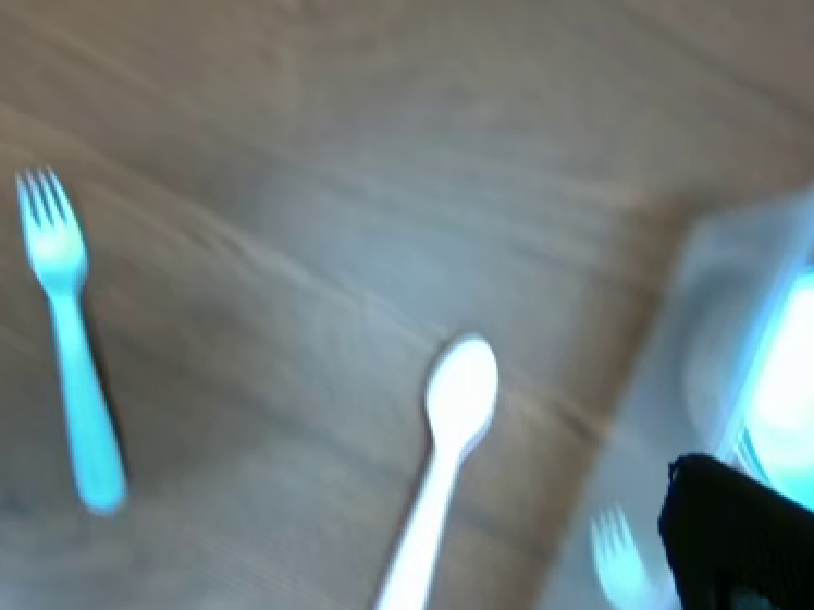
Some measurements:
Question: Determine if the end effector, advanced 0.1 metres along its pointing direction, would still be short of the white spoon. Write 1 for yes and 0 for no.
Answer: 1

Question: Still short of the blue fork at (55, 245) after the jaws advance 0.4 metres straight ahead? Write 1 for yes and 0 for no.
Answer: 0

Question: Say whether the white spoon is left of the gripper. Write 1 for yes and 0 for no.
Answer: 0

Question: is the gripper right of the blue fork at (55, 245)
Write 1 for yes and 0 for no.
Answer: 1

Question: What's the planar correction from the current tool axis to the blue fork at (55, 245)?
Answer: 0.126 metres left; 0.083 metres down

